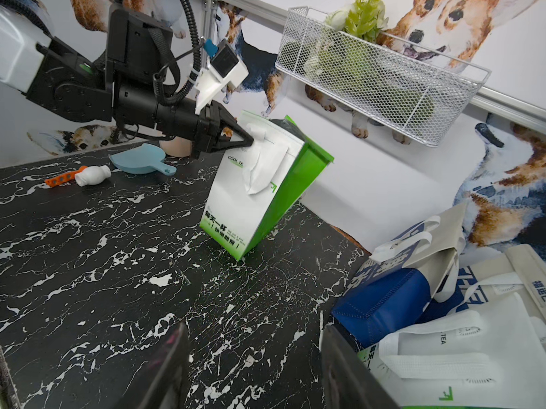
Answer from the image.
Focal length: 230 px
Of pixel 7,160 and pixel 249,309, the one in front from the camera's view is pixel 249,309.
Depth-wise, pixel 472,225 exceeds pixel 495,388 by 31.1 cm.
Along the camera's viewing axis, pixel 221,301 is 43.7 cm out.
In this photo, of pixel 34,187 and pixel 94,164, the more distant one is pixel 94,164.
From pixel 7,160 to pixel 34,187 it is 19.1 cm.
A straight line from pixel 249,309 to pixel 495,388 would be 33.6 cm long.
